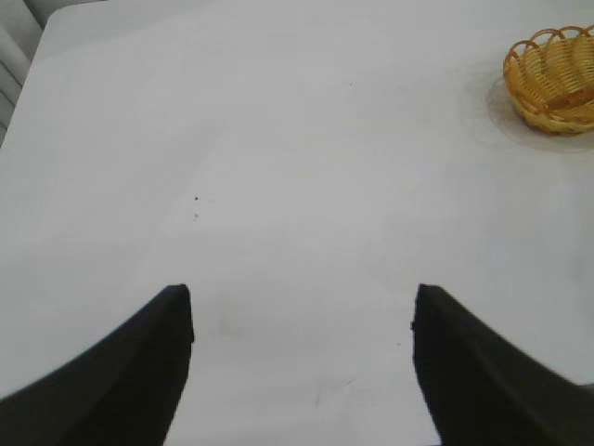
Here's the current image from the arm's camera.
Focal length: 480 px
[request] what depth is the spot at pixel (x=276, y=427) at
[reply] 345mm
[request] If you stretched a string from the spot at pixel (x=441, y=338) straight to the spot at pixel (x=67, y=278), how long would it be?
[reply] 401mm
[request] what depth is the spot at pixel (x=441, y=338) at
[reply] 103mm
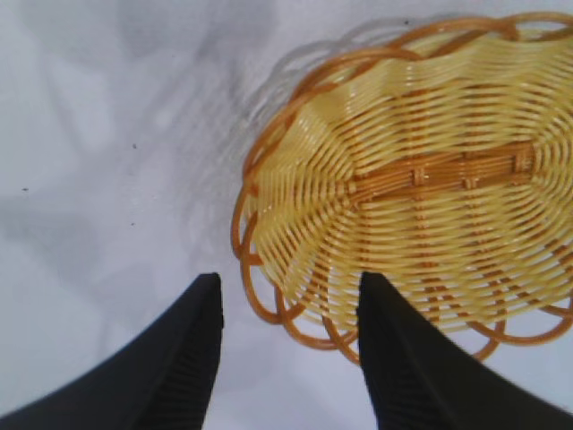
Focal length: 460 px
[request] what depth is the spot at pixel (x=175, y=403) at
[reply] 79mm
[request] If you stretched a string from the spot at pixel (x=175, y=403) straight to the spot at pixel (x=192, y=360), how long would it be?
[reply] 13mm
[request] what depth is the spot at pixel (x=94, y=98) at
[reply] 192mm
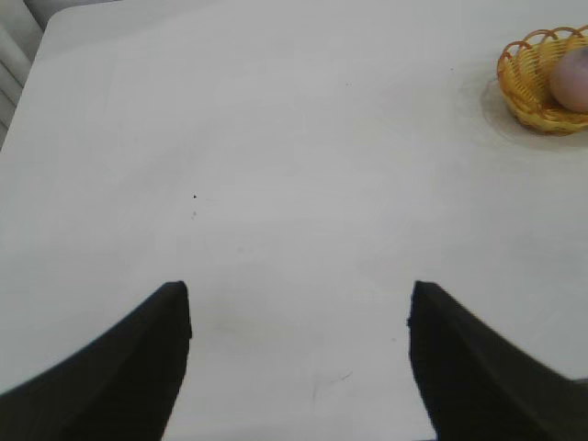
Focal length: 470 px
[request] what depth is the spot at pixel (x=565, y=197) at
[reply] 448mm
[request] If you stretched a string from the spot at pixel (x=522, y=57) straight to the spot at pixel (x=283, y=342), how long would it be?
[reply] 412mm
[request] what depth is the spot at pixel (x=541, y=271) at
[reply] 405mm
